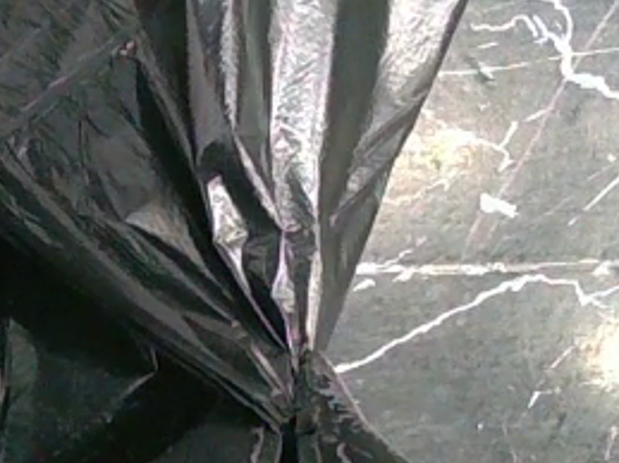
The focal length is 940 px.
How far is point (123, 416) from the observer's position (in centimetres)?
11.3

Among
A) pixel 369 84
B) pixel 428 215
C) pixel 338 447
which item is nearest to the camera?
pixel 338 447

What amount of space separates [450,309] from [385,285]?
17 mm

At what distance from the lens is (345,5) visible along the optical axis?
0.127 meters

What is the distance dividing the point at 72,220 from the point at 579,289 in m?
0.123

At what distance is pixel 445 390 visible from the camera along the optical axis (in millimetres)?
199

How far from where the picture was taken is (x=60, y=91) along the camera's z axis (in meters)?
0.113

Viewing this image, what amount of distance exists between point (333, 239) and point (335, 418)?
3.2 centimetres

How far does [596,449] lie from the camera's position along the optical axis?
8.71 inches

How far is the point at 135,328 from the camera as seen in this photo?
111mm

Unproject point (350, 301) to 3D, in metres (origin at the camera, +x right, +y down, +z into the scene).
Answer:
(0.008, 0.014, 0.181)

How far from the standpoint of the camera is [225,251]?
115mm

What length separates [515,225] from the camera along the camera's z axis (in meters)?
0.186

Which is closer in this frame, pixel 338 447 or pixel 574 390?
pixel 338 447

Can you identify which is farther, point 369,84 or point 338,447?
point 369,84

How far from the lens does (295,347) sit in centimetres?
11.9

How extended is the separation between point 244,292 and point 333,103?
0.030 m

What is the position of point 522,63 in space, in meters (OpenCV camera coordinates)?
(0.039, -0.031, 0.172)

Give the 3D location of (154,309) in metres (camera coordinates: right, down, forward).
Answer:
(-0.018, 0.009, 0.111)

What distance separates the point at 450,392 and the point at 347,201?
0.081 metres

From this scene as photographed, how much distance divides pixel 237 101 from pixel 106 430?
0.143 ft

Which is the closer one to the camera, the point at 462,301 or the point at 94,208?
the point at 94,208

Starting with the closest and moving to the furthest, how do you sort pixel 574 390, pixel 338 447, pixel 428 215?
pixel 338 447, pixel 428 215, pixel 574 390
